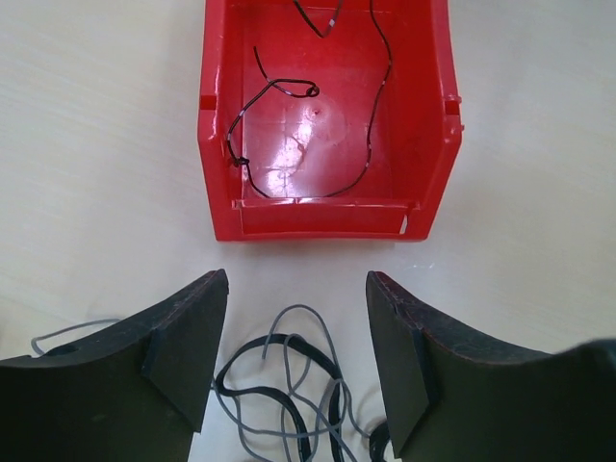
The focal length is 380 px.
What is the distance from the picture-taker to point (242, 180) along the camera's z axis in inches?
9.15

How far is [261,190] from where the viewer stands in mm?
241

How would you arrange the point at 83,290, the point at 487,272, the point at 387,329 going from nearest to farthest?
the point at 387,329 → the point at 83,290 → the point at 487,272

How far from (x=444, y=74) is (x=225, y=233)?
13.5 cm

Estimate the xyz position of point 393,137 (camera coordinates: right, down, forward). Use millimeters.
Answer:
(54, -65, 247)

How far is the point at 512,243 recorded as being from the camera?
253 mm

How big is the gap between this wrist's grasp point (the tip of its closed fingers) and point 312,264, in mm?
89

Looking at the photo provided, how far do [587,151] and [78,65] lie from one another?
0.35 metres

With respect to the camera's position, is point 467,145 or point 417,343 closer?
point 417,343

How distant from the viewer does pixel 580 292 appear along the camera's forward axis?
25.2 cm

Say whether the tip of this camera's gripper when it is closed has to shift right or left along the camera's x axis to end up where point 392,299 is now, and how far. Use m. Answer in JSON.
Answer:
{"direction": "right", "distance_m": 0.029}

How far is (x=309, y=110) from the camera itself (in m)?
0.25

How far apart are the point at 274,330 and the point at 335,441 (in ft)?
0.24

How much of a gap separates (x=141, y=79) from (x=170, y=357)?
22.0cm

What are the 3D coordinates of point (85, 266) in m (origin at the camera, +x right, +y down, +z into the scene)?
(-0.136, 0.018, 0.226)

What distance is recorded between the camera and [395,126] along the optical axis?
0.798ft

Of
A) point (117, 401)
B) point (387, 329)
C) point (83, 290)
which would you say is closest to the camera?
point (117, 401)

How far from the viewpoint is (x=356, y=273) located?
24.0 cm

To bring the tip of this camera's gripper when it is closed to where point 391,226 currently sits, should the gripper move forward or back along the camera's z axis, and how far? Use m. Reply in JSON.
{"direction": "forward", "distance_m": 0.058}

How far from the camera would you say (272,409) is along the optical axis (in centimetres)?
22.5

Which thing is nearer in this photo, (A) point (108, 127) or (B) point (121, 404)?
(B) point (121, 404)

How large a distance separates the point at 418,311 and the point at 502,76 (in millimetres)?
246

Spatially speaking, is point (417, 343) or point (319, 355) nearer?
point (417, 343)

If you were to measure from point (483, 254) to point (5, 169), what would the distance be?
30.9cm

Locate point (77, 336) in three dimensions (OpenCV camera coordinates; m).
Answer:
(-0.137, 0.059, 0.220)

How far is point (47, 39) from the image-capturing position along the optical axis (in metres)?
0.24

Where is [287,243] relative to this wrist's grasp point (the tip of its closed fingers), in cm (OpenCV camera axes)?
(-0.9, -1.2, 9.0)
